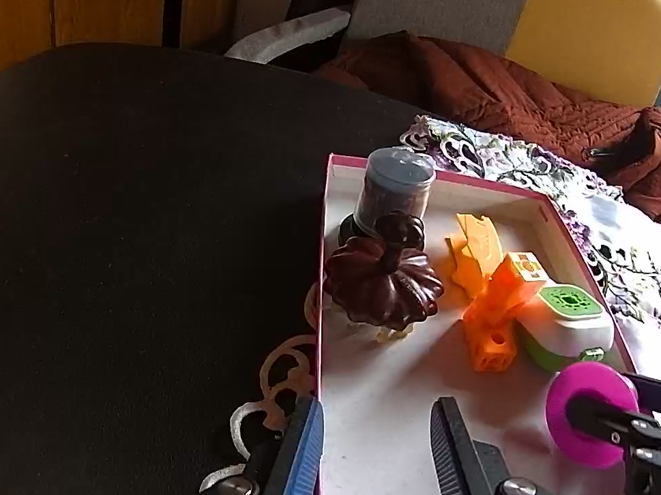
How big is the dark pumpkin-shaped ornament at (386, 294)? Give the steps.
Physical span ≈ 5.4 cm
Edges: (367, 237), (398, 330)
Span in the image = sqrt((398 - 367)^2 + (330 - 237)^2) = 98 px
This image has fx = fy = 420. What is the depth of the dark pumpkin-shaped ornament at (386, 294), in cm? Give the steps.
Distance from the camera = focal length * physical span / span in the image = 420 * 5.4 / 98 = 23.1 cm
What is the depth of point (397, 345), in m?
0.235
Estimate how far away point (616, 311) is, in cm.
31.8
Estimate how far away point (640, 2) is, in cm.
66.0
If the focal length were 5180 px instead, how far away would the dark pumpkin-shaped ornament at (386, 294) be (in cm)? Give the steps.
Distance from the camera = focal length * physical span / span in the image = 5180 * 5.4 / 98 = 285.4 cm
